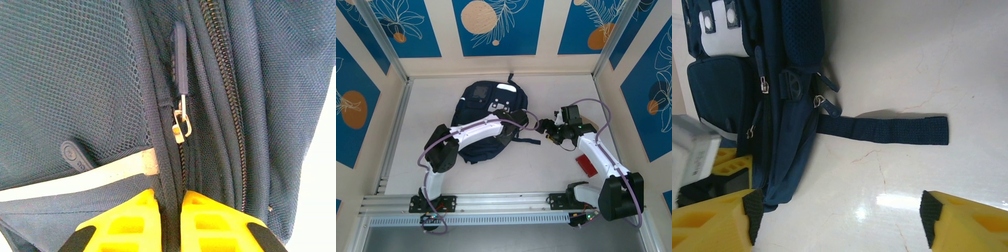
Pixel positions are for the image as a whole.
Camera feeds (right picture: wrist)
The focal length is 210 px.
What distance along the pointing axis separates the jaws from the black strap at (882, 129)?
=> Roughly 11.5 cm.
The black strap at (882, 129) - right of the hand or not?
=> Yes.
